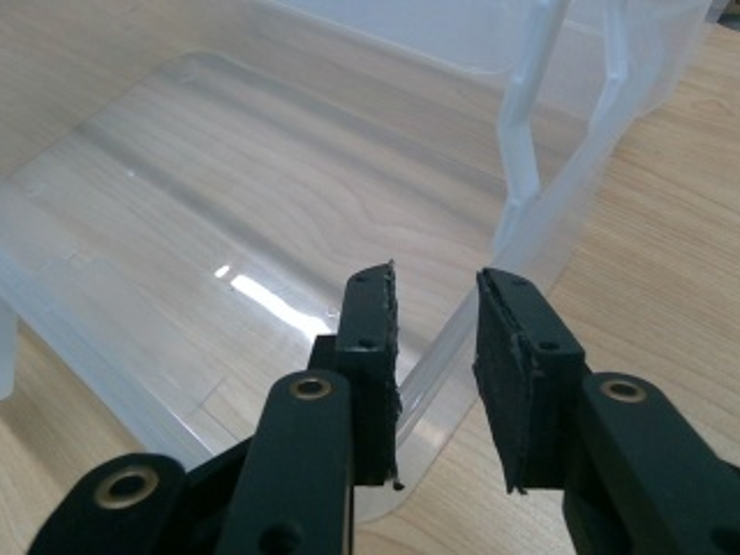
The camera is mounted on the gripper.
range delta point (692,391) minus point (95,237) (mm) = -89
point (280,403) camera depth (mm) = 70
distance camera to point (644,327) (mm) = 204
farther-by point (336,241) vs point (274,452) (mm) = 191
